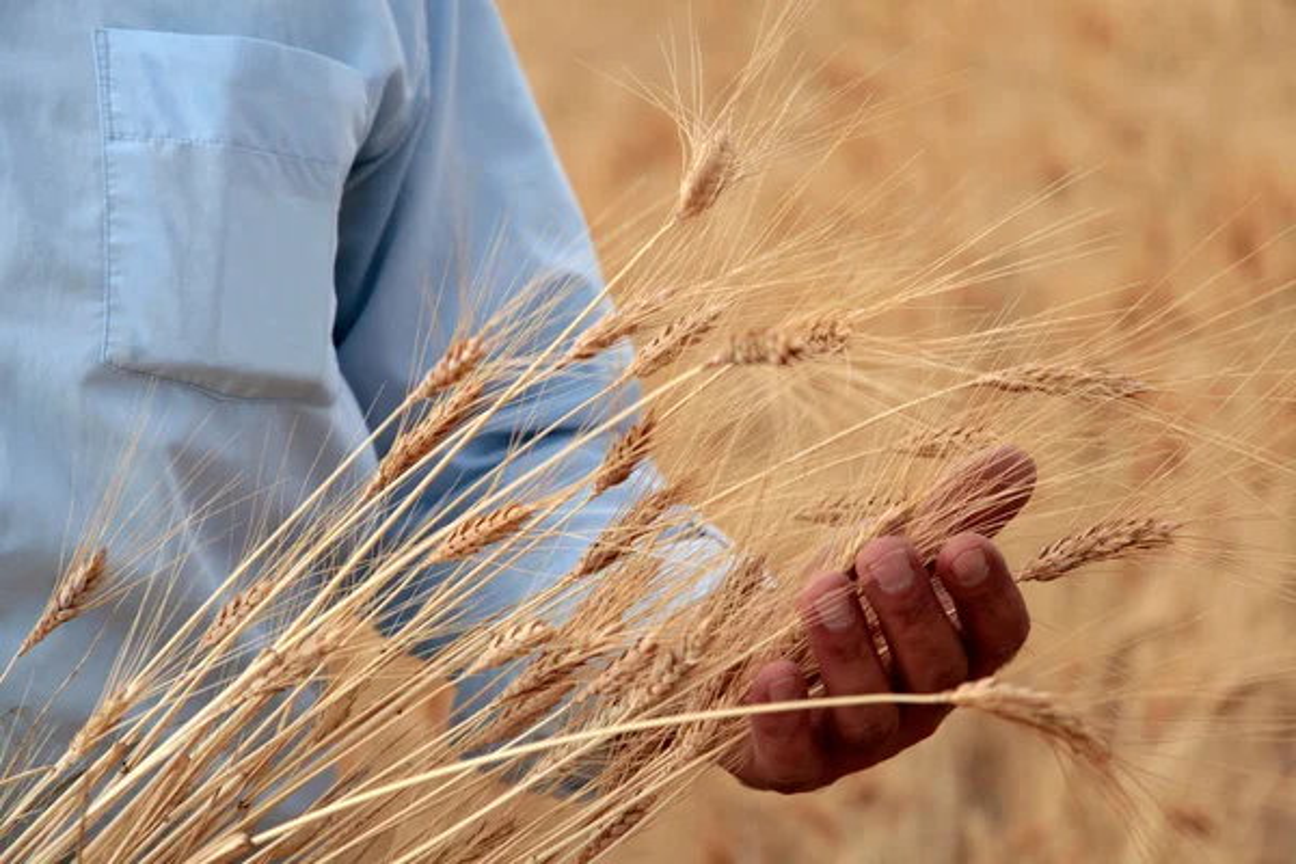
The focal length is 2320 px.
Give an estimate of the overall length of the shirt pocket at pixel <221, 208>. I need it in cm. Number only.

13.5

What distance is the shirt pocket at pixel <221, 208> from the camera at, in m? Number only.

0.872

